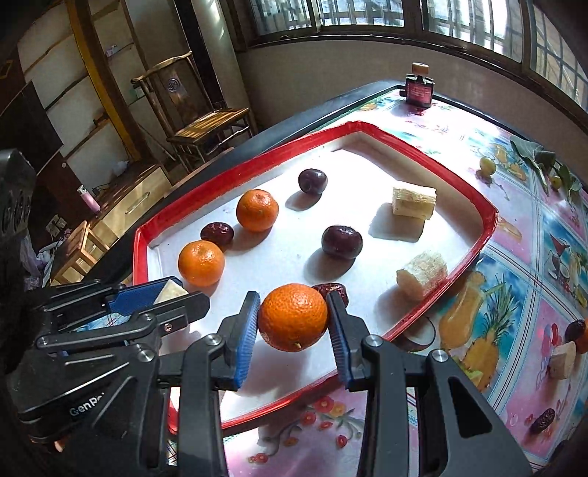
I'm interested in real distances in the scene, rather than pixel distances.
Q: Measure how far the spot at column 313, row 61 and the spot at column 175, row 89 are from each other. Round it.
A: around 87 cm
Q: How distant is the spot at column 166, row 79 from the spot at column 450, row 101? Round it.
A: around 147 cm
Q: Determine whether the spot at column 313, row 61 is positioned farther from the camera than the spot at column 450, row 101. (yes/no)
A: yes
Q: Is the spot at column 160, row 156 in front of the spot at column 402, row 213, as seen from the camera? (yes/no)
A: no
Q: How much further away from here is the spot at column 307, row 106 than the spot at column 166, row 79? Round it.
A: around 38 cm
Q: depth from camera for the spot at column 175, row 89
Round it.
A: around 104 cm
